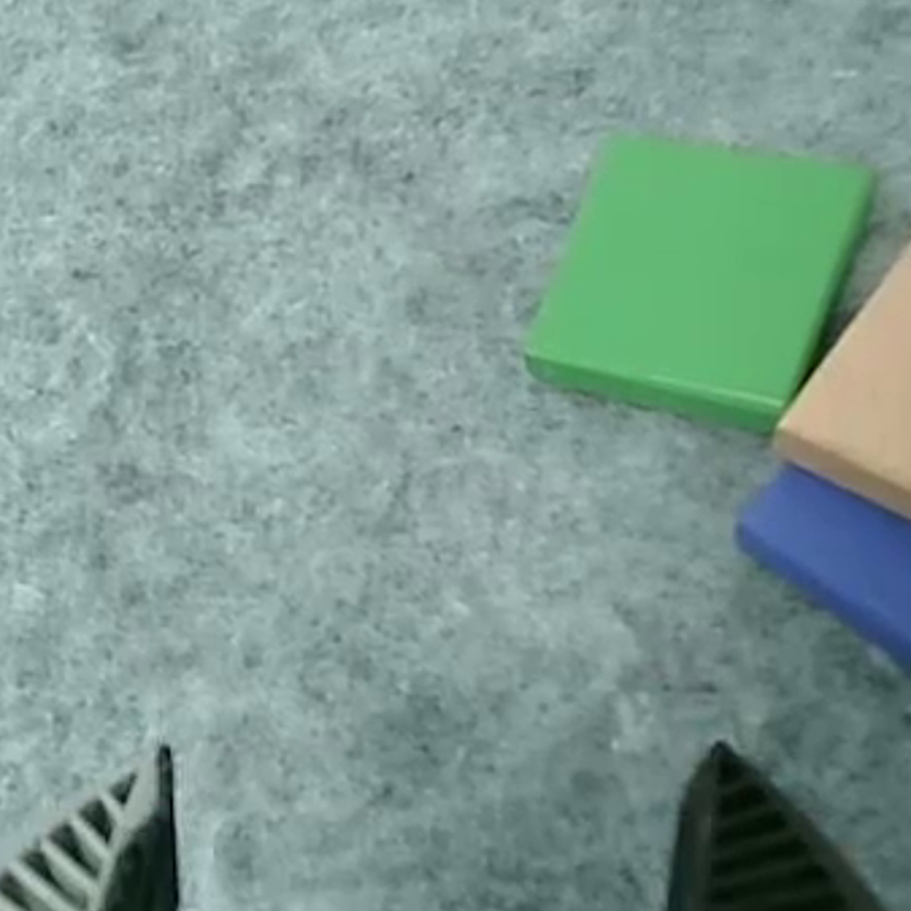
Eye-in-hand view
The tan triangle at (909,420) and the green square at (698,274) sit about 35 millimeters from each other.
Width-wise, the green square at (698,274) comes in at 35 millimeters.
